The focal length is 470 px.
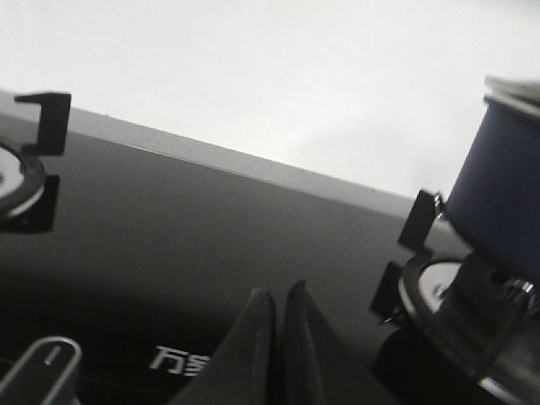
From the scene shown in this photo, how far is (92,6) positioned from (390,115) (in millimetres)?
341

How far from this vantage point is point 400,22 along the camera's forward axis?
501mm

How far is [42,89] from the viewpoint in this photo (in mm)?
531

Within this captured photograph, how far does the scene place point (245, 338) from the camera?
8.8 centimetres

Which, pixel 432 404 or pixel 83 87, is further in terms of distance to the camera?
pixel 83 87

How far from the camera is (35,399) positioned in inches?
5.38

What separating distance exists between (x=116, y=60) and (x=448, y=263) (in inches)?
15.50

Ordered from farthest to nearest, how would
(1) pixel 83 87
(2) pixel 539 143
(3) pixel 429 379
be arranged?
(1) pixel 83 87
(3) pixel 429 379
(2) pixel 539 143

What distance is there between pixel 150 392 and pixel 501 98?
0.236 metres

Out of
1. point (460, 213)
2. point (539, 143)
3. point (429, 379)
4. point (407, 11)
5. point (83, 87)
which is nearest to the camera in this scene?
point (539, 143)

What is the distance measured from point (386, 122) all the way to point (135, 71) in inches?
11.30

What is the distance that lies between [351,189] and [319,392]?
0.467 m

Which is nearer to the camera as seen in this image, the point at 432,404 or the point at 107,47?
the point at 432,404

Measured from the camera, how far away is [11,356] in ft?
0.667

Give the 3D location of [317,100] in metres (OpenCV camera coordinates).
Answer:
(0.054, -0.115, 0.531)

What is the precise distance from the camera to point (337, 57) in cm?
51.3

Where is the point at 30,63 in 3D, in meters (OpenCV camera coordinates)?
(-0.258, -0.151, 0.519)

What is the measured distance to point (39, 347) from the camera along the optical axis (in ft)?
0.504

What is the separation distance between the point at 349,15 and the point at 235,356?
1.579 feet

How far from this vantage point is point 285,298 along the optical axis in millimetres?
296

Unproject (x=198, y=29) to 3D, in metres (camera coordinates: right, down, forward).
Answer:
(-0.076, -0.184, 0.503)

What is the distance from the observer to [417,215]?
0.370 metres
